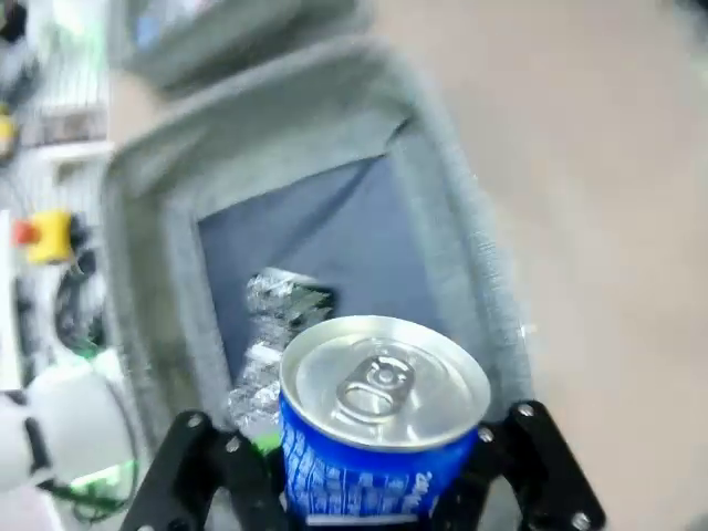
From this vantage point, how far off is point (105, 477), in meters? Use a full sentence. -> Point (105, 477) has a depth from the camera of 0.442 m.
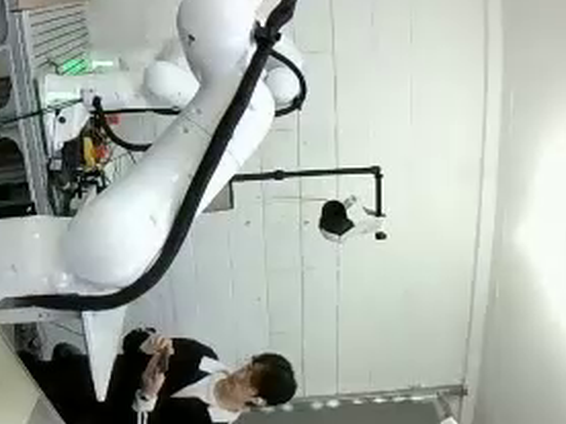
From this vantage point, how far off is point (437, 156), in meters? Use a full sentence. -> Point (437, 156) has a depth from the camera of 3.910 m.
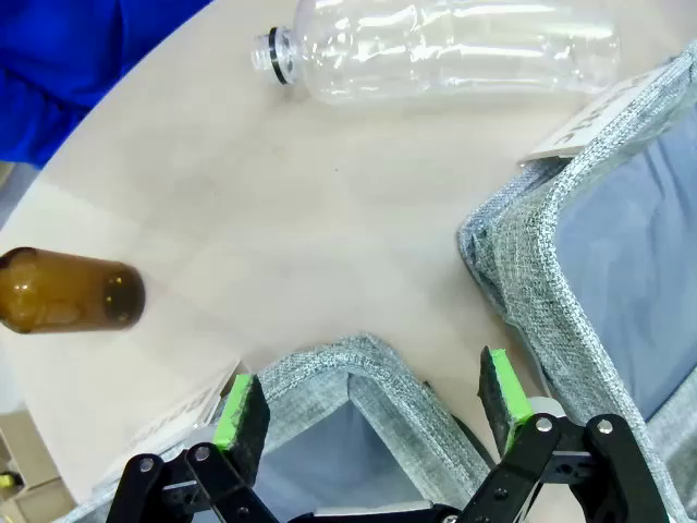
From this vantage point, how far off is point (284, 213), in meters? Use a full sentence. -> Point (284, 213) has a depth from the camera of 0.263 m.
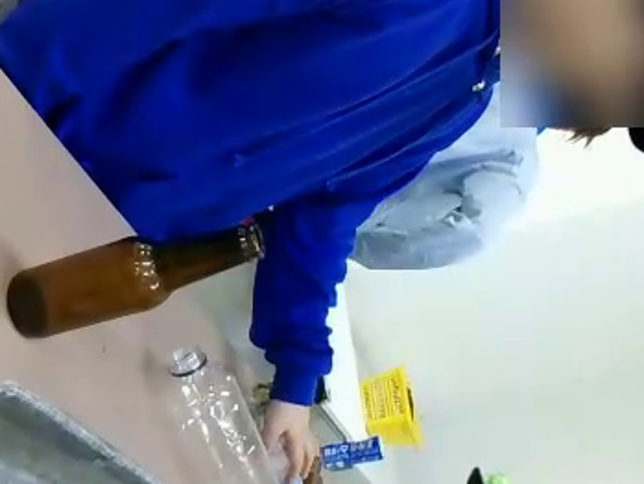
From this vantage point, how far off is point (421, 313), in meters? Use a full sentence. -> Point (421, 313) has a depth from the camera of 2.905 m.
